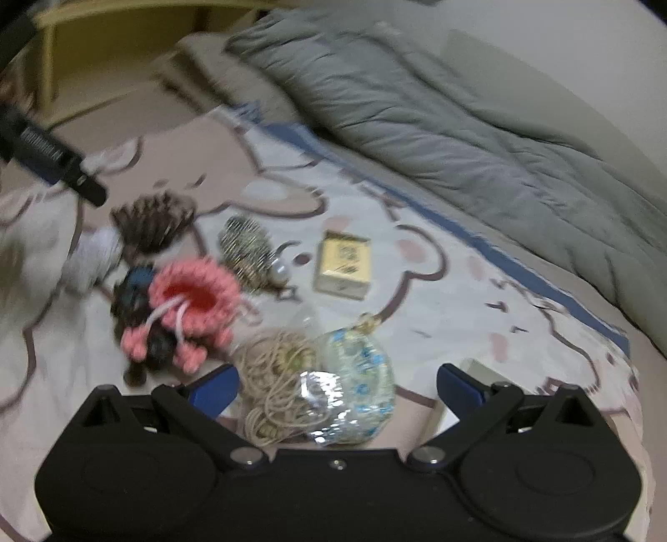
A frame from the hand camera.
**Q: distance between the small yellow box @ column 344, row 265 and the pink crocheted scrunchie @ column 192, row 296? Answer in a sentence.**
The Euclidean distance from the small yellow box @ column 344, row 265 to the pink crocheted scrunchie @ column 192, row 296 measures 169 millimeters.

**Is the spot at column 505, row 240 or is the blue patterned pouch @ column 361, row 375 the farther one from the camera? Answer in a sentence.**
Between the spot at column 505, row 240 and the blue patterned pouch @ column 361, row 375, the object deeper in the scene is the spot at column 505, row 240.

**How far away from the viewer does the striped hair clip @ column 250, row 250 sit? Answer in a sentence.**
From the lens, the striped hair clip @ column 250, row 250 is about 298 millimeters away.

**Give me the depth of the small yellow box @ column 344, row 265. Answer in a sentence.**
The z-distance from the camera to the small yellow box @ column 344, row 265 is 319 millimeters.

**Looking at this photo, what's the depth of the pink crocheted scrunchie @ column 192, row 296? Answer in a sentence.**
In this image, the depth of the pink crocheted scrunchie @ column 192, row 296 is roughly 188 millimeters.

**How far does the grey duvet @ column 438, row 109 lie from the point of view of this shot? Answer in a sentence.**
The grey duvet @ column 438, row 109 is at a depth of 650 millimeters.

